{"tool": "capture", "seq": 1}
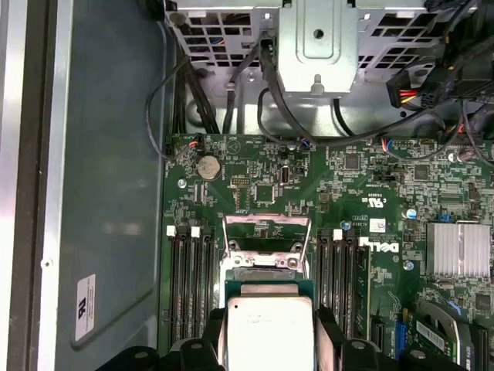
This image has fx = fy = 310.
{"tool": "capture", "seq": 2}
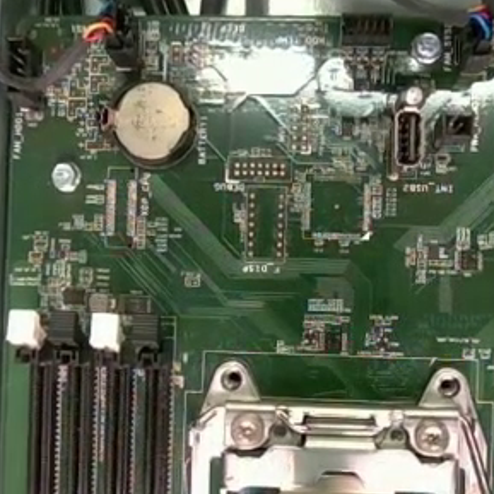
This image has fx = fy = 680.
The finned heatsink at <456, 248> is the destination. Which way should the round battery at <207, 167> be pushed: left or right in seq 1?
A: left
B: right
B
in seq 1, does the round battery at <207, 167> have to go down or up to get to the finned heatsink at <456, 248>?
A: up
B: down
B
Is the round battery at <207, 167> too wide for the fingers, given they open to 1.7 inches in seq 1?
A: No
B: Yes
A
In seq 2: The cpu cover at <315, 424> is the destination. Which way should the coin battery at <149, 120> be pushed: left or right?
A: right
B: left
A
